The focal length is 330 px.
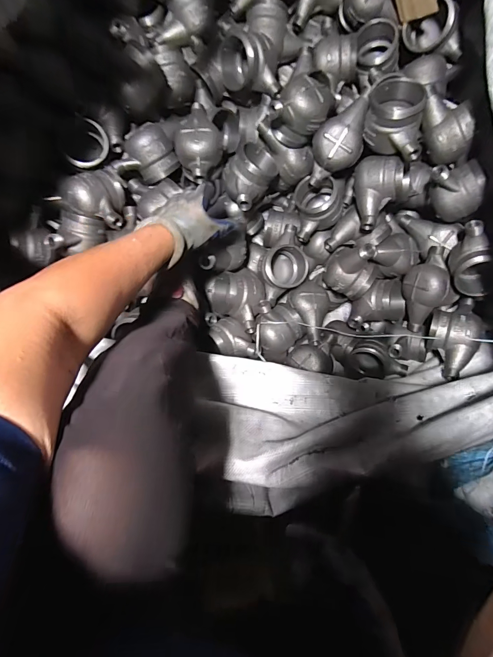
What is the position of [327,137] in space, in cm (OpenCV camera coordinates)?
(13.2, -30.8, 53.8)

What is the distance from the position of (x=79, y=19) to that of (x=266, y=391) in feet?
2.220

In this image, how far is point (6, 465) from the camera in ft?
0.522

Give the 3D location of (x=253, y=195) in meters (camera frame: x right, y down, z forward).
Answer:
(0.012, -0.230, 0.575)

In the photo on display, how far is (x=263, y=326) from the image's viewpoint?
1.943ft

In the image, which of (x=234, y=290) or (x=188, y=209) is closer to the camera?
(x=188, y=209)

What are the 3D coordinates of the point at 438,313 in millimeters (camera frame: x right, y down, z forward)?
(354, -28, 613)

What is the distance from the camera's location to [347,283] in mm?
617

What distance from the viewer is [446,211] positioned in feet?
1.855

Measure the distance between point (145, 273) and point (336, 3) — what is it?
0.658 metres

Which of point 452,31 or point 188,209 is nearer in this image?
point 188,209

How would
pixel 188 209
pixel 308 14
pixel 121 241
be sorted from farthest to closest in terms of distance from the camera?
1. pixel 308 14
2. pixel 188 209
3. pixel 121 241

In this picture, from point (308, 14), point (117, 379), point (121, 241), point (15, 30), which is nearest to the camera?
point (117, 379)

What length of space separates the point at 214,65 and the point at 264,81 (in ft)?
0.334

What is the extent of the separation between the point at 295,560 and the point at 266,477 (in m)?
0.088

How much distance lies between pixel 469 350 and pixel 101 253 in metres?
0.602

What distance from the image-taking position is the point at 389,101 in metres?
0.506

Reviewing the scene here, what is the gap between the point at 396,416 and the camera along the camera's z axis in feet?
1.517

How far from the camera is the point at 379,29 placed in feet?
1.939

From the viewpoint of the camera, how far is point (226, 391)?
0.517 meters

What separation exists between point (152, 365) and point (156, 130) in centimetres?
47.5

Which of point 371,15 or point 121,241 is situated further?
point 371,15

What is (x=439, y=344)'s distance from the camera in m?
0.612
